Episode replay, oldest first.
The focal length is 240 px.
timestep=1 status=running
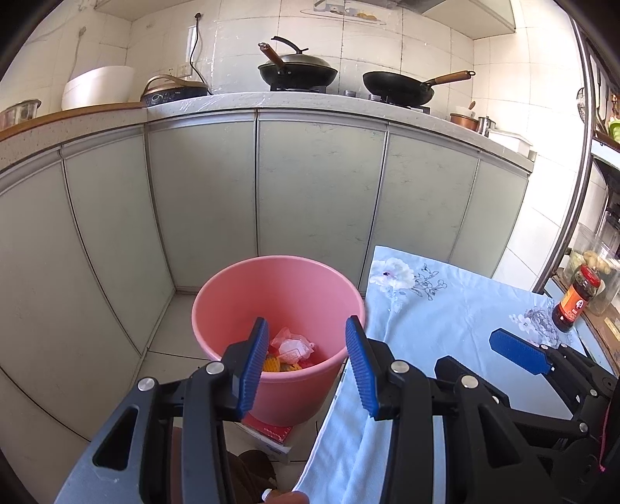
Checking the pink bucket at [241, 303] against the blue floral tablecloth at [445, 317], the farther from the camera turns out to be the pink bucket.
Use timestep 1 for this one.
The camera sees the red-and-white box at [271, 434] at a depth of 0.343 meters.
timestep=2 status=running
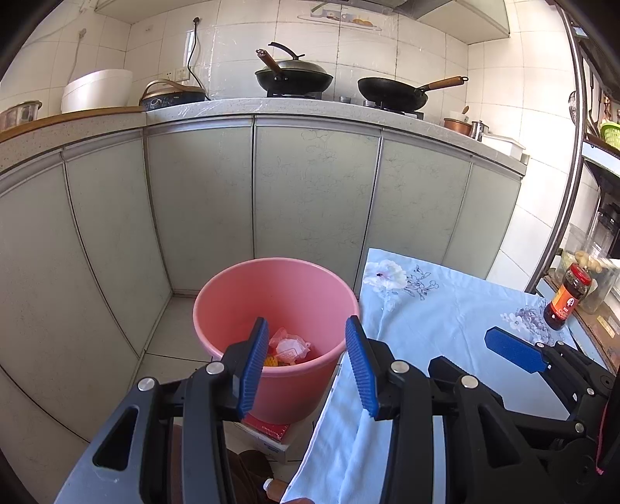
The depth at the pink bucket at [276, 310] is 0.446 meters.
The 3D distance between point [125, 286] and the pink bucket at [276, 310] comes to 0.508 meters.
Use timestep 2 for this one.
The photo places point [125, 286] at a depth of 0.567 meters.
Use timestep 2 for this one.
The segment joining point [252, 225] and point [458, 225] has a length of 0.814 meters.
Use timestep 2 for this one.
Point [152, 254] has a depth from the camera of 0.743 meters.
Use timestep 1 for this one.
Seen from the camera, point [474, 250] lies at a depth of 0.891 meters.
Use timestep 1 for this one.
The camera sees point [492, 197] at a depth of 0.745 meters.
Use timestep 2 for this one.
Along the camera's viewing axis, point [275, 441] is 0.357 meters out.
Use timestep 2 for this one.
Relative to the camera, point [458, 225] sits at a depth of 0.845 meters.
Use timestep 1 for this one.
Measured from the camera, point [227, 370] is 0.077 meters away.
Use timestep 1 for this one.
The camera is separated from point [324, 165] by 0.682 meters.
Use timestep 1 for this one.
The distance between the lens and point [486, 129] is 0.803 meters.
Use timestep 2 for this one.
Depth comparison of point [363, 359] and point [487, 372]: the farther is point [487, 372].
